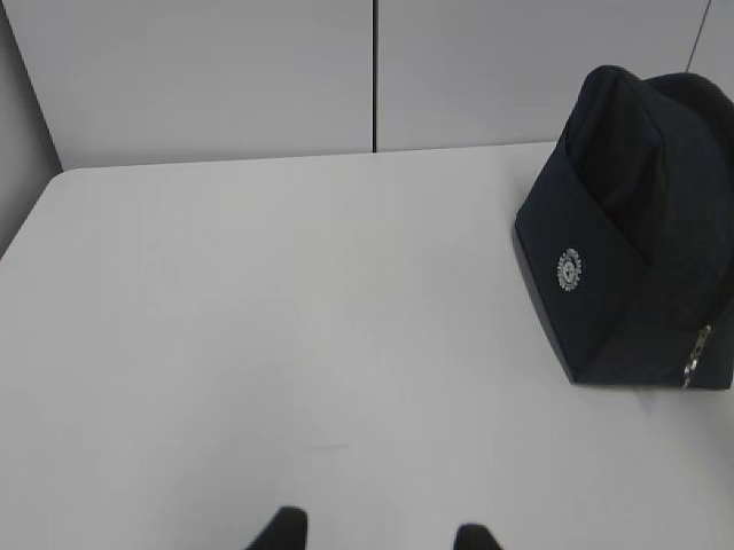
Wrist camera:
the bag located at <632, 265> camera depth: 368 millimetres
pixel <293, 350> camera depth: 465 millimetres
pixel <731, 157> camera depth: 367 millimetres
